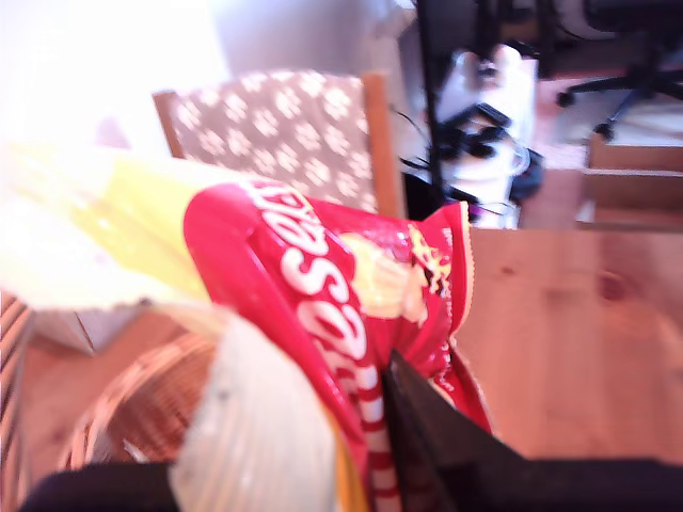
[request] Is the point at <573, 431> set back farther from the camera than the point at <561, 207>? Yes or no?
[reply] no
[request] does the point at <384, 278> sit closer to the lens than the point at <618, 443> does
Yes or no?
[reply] yes
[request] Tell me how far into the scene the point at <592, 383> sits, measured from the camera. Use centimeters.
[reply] I'd estimate 37.6 centimeters.
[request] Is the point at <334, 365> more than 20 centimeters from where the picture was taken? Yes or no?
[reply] no
